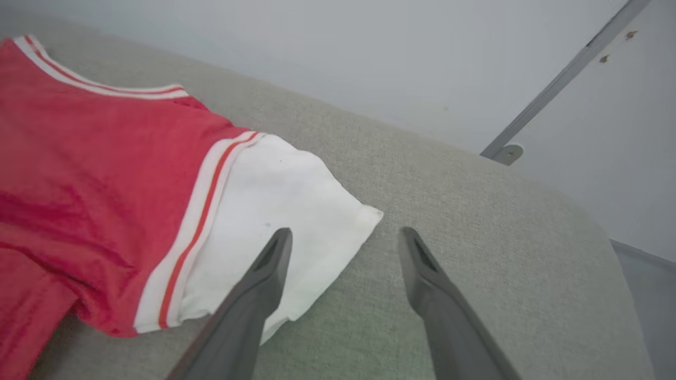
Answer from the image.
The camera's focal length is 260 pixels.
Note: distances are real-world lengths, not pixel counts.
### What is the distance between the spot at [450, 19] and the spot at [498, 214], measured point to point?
~24.1 cm

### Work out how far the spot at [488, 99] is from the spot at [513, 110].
~4.8 cm

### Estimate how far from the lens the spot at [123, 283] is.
~14.2 cm

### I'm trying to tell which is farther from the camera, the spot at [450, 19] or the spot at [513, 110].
The spot at [513, 110]

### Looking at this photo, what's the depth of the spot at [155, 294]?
~14.2 cm

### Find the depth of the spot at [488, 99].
~39.1 cm

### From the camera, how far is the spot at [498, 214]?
~27.8 cm

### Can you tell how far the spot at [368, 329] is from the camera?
~17.5 cm

